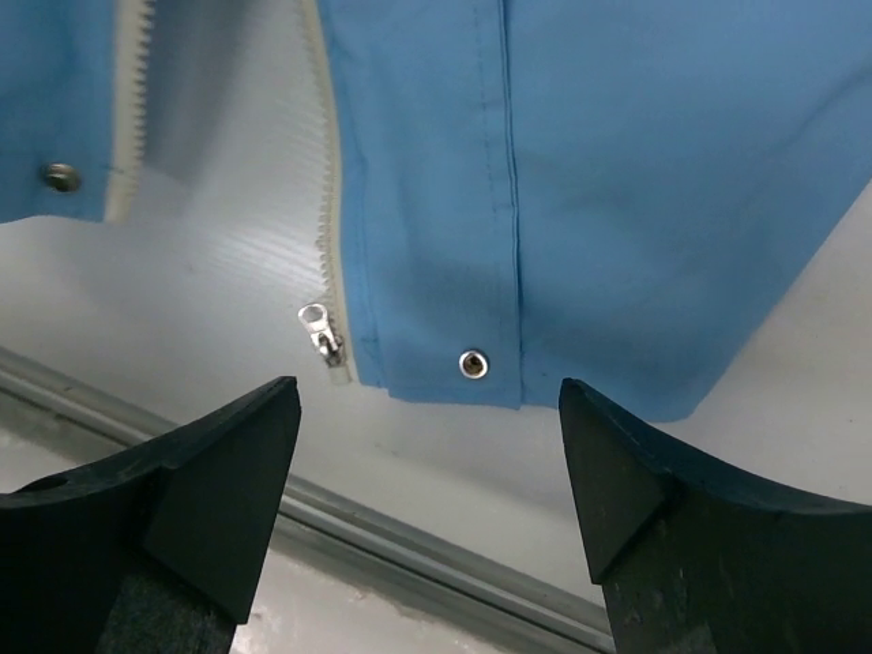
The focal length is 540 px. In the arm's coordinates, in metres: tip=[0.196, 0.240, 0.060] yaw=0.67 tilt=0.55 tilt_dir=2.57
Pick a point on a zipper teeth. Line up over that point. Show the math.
Zipper teeth: pixel (128, 21)
Going straight down, the gripper lands at: (452, 342)
Offset right in the picture ≈ -0.083 m
Offset up in the picture ≈ 0.096 m
Picture right, in the arm's axes = (cos(yaw), sin(yaw)) = (cos(0.67), sin(0.67)) = (0.784, 0.621)
Picture up, in the arm's axes = (-sin(yaw), cos(yaw)) = (-0.621, 0.784)
Move = offset right × picture right + offset up × picture up = -0.083 × (0.784, 0.621) + 0.096 × (-0.621, 0.784) = (-0.125, 0.024) m
Goal = tip + move = (0.196, 0.240) + (-0.125, 0.024) = (0.071, 0.264) m
Distance to move = √((-0.125)² + 0.024²) = 0.127 m
Already lined up (within 0.02 m)? 0.127 ≥ 0.02, so no
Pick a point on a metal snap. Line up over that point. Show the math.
Metal snap: pixel (61, 177)
Going straight down, the gripper lands at: (452, 342)
Offset right in the picture ≈ -0.115 m
Offset up in the picture ≈ 0.056 m
Picture right, in the arm's axes = (cos(yaw), sin(yaw)) = (cos(0.67), sin(0.67)) = (0.784, 0.621)
Picture up, in the arm's axes = (-sin(yaw), cos(yaw)) = (-0.621, 0.784)
Move = offset right × picture right + offset up × picture up = -0.115 × (0.784, 0.621) + 0.056 × (-0.621, 0.784) = (-0.125, -0.028) m
Goal = tip + move = (0.196, 0.240) + (-0.125, -0.028) = (0.071, 0.212) m
Distance to move = √((-0.125)² + (-0.028)²) = 0.128 m
Already lined up (within 0.02 m)? 0.128 ≥ 0.02, so no
